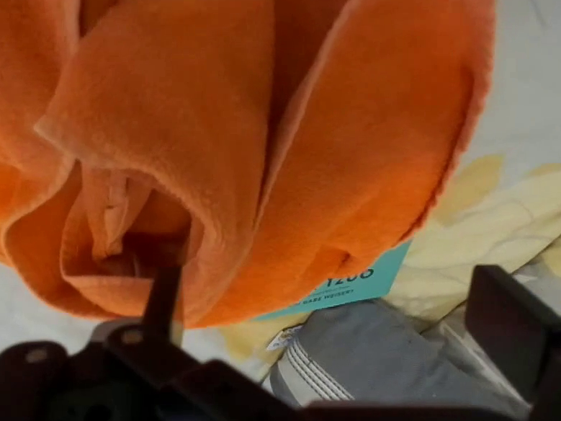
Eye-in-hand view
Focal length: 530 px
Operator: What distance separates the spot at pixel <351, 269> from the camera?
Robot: 32.4 centimeters
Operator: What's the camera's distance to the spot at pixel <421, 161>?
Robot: 26.8 centimeters
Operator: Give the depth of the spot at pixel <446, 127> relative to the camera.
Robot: 26.5 centimeters
